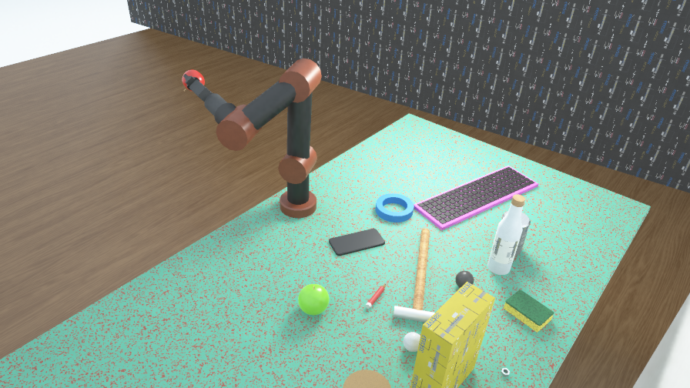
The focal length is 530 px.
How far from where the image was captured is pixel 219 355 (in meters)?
1.161

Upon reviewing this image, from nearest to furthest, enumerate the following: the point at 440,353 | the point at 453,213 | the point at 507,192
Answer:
the point at 440,353 → the point at 453,213 → the point at 507,192

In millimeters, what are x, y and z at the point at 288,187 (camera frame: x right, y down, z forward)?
(-164, -19, 1540)

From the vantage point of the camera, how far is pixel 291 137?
1.433 m

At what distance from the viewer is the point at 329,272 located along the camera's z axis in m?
1.384

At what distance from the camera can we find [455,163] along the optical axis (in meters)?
1.853

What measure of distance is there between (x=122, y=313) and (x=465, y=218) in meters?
0.967

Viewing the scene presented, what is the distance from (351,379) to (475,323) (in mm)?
300

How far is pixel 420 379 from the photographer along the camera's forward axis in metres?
1.048

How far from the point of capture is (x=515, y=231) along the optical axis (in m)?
1.325

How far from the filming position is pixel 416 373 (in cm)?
104.8

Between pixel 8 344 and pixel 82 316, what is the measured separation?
4.332ft

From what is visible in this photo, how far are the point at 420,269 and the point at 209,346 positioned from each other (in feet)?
1.819

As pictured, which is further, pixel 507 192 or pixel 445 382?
pixel 507 192

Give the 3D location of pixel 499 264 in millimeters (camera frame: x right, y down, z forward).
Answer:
(404, 184, 1390)

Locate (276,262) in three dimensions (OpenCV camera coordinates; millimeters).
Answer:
(-181, 181, 1408)

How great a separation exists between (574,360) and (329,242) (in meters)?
1.439

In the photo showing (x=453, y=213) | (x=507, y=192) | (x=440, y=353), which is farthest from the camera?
(x=507, y=192)

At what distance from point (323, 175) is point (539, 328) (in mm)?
820

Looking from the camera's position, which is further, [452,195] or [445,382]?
[452,195]

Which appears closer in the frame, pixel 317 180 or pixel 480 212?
pixel 480 212

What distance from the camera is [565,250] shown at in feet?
4.926

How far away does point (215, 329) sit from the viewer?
1.218m
